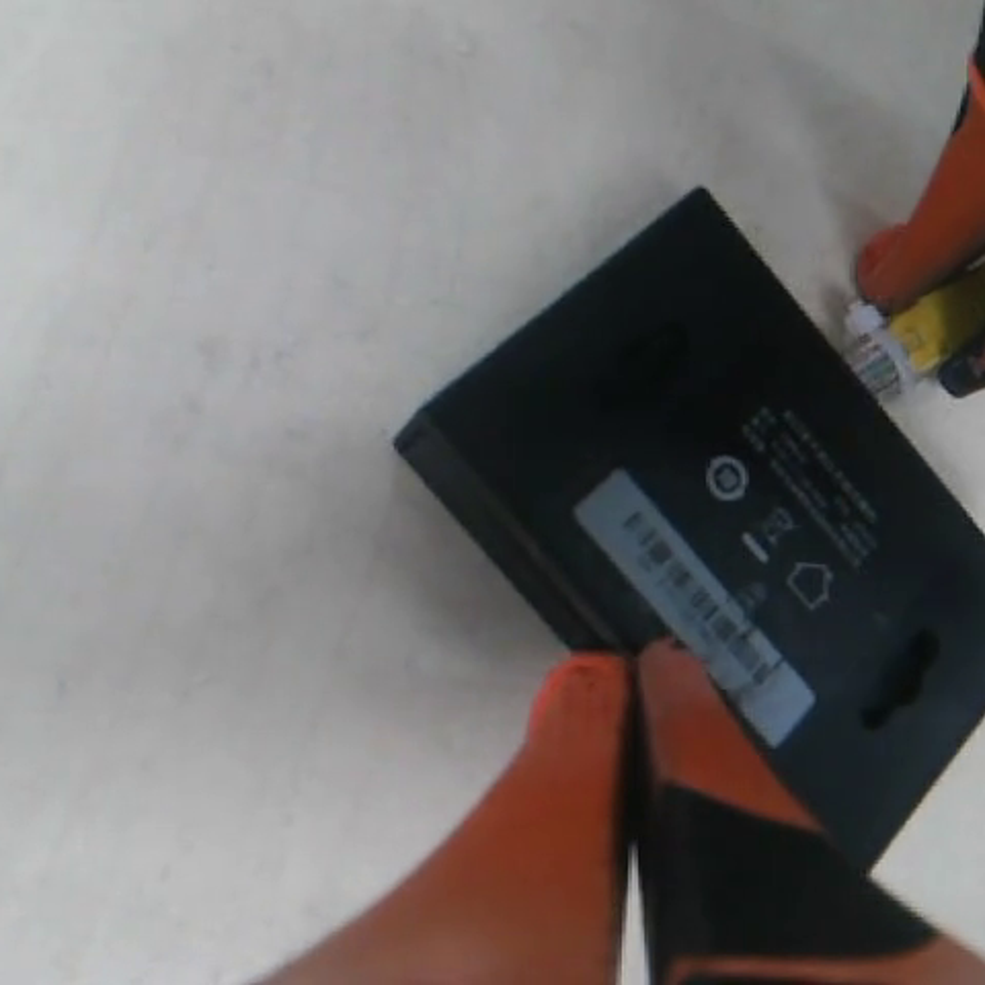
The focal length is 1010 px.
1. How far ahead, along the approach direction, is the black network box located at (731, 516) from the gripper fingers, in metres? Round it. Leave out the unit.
0.02
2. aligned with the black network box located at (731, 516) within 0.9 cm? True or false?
False
